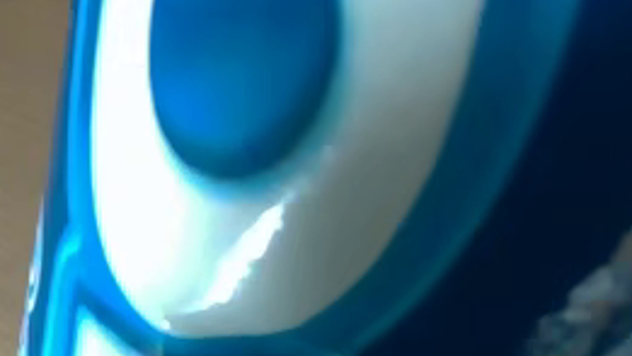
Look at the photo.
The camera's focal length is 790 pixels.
From the lens, the spot at (151, 23) is about 2 inches away.
The distance separating the spot at (495, 279) and the spot at (110, 248) is roughly 1 inch.
The camera is separated from the spot at (110, 248) by 2 inches.
Depth comparison of the spot at (3, 37) and the spot at (427, 10): the farther is the spot at (3, 37).
The spot at (151, 35) appears at a camera distance of 2 inches.
